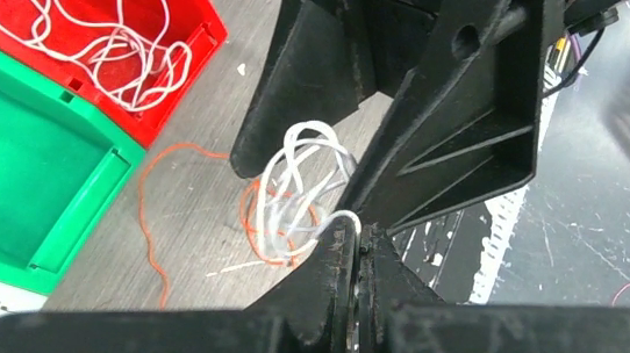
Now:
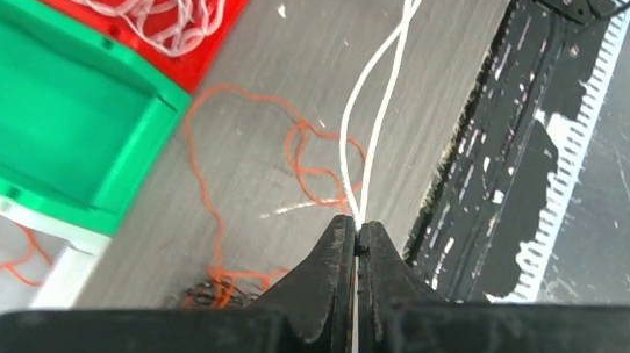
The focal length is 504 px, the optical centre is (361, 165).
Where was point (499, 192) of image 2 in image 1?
[438, 254]
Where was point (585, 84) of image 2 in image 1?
hidden
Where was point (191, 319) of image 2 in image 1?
on the gripper
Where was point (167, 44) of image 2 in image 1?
[127, 98]
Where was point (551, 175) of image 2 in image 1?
[485, 240]
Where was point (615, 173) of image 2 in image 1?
[540, 239]
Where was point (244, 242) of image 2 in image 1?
[189, 301]
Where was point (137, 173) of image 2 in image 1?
[83, 229]
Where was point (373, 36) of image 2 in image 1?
hidden
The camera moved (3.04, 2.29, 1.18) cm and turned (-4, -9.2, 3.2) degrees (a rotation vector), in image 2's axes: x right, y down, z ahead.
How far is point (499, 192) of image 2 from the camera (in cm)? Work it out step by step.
Same point in image 1: (438, 254)
Lens distortion: small
Corrected for the turn = (438, 254) rotated by (4, 9.2, -3.2) degrees = (527, 214)
Parallax in x = 527 - 499 = 28 px
Pixels from centre = 527 - 361 = 166 px
Depth = (focal length * move right - pixels from centre * move ahead) / parallax = (504 * 3.04 - 166 * 1.18) / 28 = (1532.16 - 195.88) / 28 = 1336.28 / 28 = 47.7 cm
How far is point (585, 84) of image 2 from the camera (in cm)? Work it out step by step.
Same point in image 1: hidden, so can't triangulate
Estimated depth ~ 52.0 cm
